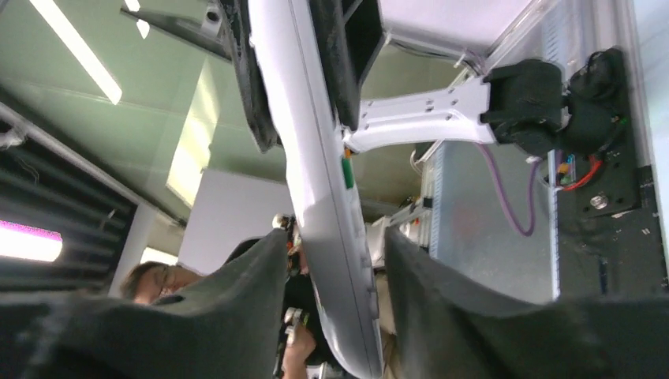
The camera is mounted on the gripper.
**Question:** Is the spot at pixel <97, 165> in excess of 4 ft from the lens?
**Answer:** Yes

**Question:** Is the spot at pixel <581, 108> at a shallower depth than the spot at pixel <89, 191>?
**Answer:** Yes

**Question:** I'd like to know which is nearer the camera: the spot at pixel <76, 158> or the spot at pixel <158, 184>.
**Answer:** The spot at pixel <76, 158>

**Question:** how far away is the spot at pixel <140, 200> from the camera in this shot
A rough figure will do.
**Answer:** Approx. 9 ft

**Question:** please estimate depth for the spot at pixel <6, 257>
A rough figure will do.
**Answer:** Approx. 6 ft

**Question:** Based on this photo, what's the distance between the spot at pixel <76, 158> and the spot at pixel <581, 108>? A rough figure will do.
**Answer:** Approx. 9 ft

